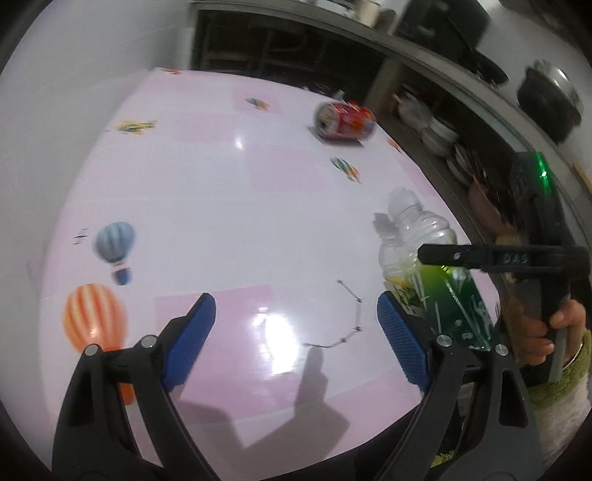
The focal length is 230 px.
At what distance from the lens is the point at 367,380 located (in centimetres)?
14.6

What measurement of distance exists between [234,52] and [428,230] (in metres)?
1.59

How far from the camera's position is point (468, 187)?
0.74 metres

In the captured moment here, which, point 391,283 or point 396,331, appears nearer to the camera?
point 396,331

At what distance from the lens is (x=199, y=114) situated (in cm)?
28.8

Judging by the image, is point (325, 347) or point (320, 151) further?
point (320, 151)

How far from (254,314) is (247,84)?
47.7 cm

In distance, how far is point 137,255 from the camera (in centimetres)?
14.7

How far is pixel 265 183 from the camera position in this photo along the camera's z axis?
0.786 feet

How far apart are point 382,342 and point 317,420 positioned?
86 mm

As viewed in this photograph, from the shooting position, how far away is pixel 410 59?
0.67 m

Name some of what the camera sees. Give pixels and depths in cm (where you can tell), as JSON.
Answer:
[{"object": "red can", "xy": [344, 120], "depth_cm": 30.8}, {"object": "pink table", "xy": [229, 185], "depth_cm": 22.2}, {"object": "pot", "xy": [551, 100]}, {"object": "bottle", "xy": [439, 290], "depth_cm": 16.6}]

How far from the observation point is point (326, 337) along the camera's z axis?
0.528 ft

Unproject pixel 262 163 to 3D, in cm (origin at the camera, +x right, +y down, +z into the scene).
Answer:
(-4.2, -8.6, 25.9)

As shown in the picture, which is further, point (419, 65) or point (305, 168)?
point (419, 65)

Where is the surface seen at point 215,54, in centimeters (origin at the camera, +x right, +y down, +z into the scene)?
(-54.5, -118.9, 106.4)

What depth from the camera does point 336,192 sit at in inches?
10.56

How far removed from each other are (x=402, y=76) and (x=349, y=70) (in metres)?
0.54
